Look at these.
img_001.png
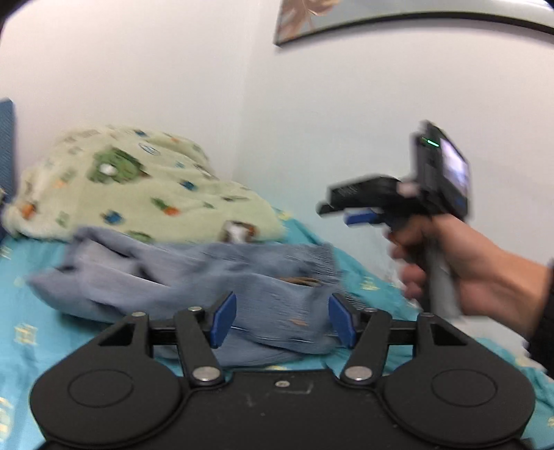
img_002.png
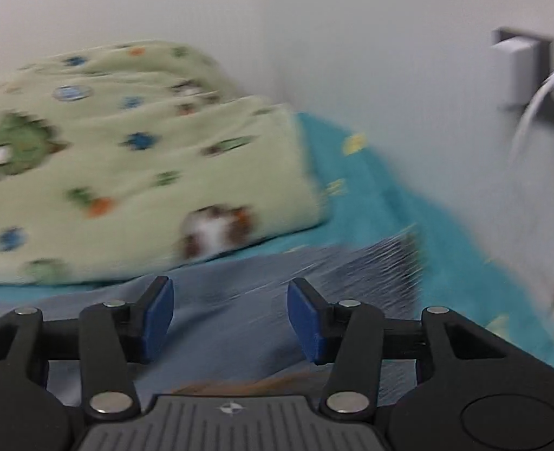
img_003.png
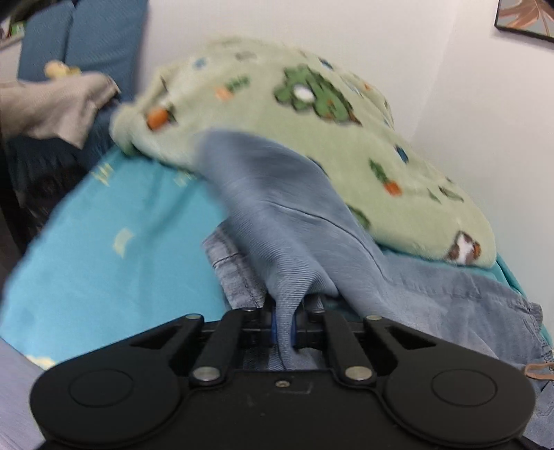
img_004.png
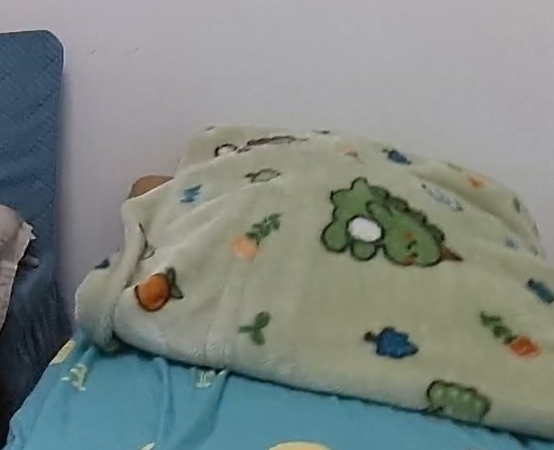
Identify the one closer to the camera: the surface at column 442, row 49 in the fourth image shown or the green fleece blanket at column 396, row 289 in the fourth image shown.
The green fleece blanket at column 396, row 289 in the fourth image shown is the nearer one.

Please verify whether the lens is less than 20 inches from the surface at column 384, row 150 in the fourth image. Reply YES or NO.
NO

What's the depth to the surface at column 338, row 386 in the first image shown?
Approximately 2 inches.

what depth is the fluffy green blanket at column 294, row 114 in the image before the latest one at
I'd say 17 inches.

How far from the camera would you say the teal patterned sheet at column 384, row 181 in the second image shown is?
I'd say 24 inches.

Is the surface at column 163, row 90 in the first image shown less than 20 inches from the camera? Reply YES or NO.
NO

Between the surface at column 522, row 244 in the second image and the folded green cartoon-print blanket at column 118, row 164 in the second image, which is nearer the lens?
Pretty sure it's the surface at column 522, row 244 in the second image.

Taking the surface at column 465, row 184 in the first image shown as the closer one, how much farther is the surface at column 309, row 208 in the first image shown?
The surface at column 309, row 208 in the first image shown is farther by 26 inches.

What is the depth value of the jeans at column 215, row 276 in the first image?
Estimated at 12 inches.

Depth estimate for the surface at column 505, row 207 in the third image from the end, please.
16 inches or so.

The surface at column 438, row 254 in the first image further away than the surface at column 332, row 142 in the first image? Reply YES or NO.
NO

